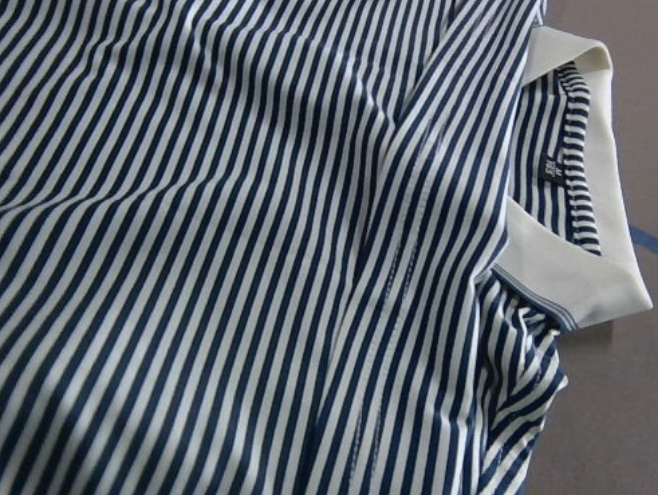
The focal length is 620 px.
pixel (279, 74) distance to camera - 28.1 cm
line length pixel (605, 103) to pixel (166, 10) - 22.8 cm
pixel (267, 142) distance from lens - 26.6 cm
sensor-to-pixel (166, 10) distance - 28.1 cm
